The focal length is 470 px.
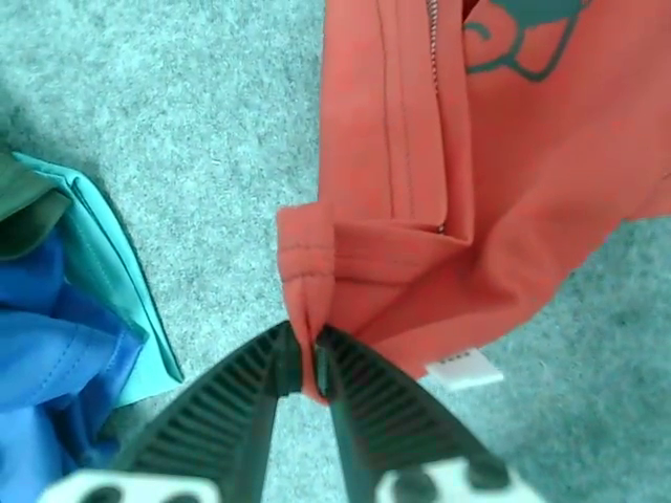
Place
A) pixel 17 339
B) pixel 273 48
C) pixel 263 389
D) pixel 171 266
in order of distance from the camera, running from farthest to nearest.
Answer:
1. pixel 171 266
2. pixel 273 48
3. pixel 17 339
4. pixel 263 389

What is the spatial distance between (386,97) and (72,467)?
0.190 meters

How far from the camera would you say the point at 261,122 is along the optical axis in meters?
0.195

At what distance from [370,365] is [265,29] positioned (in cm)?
14.4

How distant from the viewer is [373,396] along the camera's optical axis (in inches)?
3.89

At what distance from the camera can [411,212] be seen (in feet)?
0.554

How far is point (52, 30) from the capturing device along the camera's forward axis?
0.205 meters

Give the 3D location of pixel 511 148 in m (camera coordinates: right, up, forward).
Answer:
(0.064, 0.038, 0.171)

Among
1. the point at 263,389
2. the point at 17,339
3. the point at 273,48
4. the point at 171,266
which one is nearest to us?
the point at 263,389

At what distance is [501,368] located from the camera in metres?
0.206

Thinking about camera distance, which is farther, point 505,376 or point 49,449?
point 505,376

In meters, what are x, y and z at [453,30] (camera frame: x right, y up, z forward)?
(0.043, 0.079, 0.169)

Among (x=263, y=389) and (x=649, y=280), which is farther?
(x=649, y=280)

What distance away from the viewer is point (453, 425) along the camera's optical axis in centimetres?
8.7

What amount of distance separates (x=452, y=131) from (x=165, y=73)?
0.121m

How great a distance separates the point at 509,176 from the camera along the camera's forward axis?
17.0cm

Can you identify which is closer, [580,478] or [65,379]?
[65,379]

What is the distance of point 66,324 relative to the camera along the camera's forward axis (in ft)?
0.592

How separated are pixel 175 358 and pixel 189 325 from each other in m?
0.018

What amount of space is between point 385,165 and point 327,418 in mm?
123

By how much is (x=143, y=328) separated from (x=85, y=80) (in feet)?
0.367

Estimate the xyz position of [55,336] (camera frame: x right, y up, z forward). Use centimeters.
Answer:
(-10.2, -3.1, 17.4)

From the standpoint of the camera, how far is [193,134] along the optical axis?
0.200 metres
